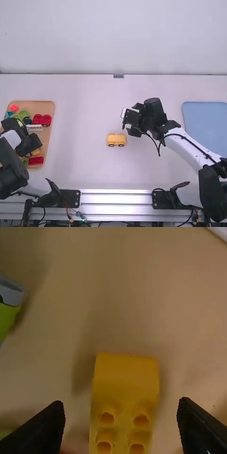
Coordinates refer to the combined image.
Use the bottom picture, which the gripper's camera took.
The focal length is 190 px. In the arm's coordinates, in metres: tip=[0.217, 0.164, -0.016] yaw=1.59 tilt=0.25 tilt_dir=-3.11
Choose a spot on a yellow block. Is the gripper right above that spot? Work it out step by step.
Yellow block: pixel (126, 381)
Spot straight below the gripper: (121, 409)
Offset right in the image: about 0.002 m
Offset up in the image: about 0.018 m
Image right, in the arm's axes = (cos(yaw), sin(yaw)) = (cos(1.59), sin(1.59)) = (-0.019, 1.000)
Image up, in the arm's axes = (-sin(yaw), cos(yaw)) = (-1.000, -0.019)
Move = offset right * image right + offset up * image up = 0.002 * (-0.019, 1.000) + 0.018 * (-1.000, -0.019) = (-0.018, 0.002) m
New position = tip + move = (0.217, 0.164) + (-0.018, 0.002) = (0.199, 0.166) m
Distance to move = sqrt((-0.018)^2 + 0.002^2) = 0.018 m
Lined up (within 0.02 m)? 0.018 < 0.02, so yes
